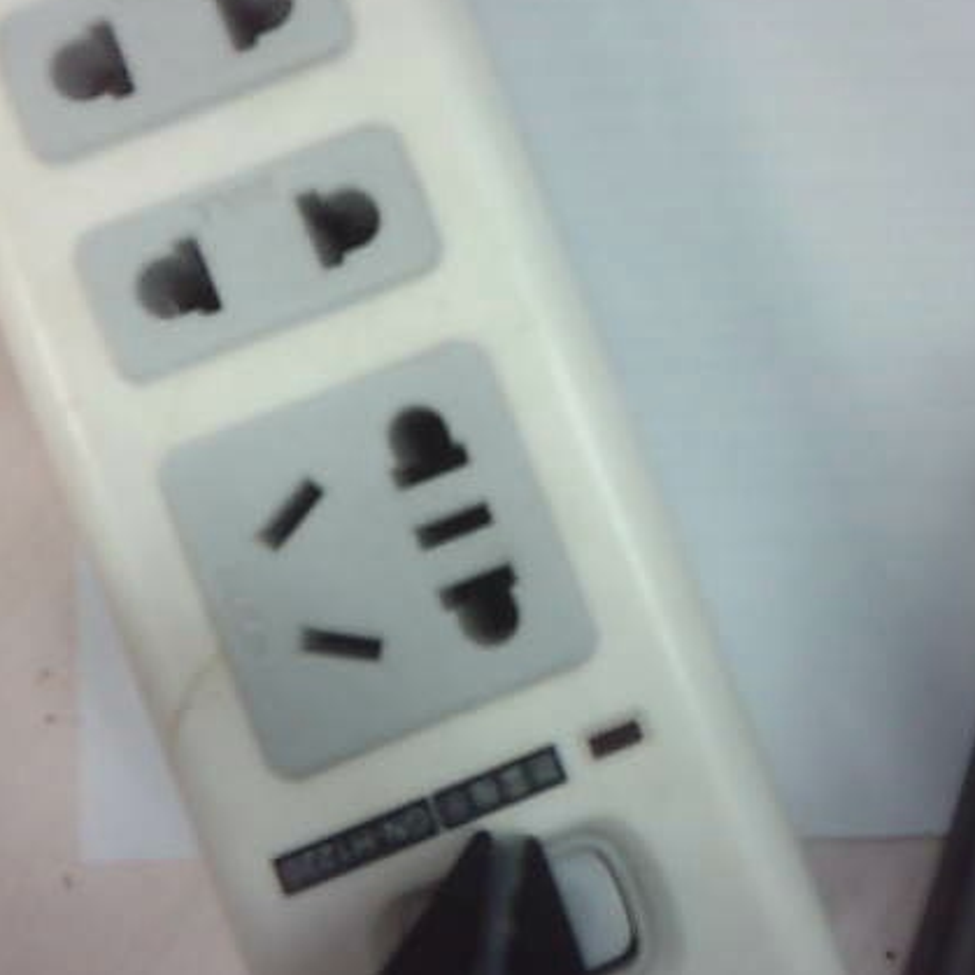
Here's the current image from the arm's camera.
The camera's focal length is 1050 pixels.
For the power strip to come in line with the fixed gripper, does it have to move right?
yep
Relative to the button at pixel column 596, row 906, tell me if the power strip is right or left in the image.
left
